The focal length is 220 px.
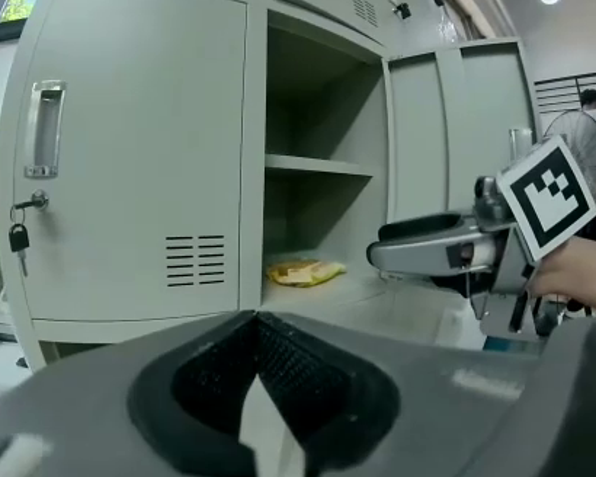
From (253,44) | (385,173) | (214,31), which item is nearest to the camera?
(214,31)

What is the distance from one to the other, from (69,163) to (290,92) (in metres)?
0.557

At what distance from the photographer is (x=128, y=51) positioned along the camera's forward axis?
13.6 centimetres

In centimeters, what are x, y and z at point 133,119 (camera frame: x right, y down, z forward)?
(-16.5, -11.8, 16.1)

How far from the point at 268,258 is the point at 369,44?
0.492 metres

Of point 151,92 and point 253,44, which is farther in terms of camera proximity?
point 253,44

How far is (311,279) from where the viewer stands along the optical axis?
36.1cm

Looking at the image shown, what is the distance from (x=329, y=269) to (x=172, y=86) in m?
0.362

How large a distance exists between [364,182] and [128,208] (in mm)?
423

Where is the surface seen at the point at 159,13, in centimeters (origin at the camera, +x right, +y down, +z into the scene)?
(-14.9, -25.8, 13.8)

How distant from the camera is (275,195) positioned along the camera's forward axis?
701mm

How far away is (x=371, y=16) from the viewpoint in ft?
0.982

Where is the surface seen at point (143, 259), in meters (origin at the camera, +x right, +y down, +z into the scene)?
(-0.162, 0.028, 0.198)

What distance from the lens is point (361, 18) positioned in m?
0.286

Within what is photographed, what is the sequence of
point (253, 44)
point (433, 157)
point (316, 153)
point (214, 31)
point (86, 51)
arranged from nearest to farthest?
point (86, 51), point (214, 31), point (253, 44), point (433, 157), point (316, 153)

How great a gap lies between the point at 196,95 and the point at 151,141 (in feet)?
0.241

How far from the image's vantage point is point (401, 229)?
0.784 feet

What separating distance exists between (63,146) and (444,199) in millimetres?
520

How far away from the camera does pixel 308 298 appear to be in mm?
333

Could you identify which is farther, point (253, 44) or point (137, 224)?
point (253, 44)

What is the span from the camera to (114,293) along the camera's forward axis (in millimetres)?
187

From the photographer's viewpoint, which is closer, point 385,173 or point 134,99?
point 134,99

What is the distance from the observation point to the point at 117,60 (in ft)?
0.436
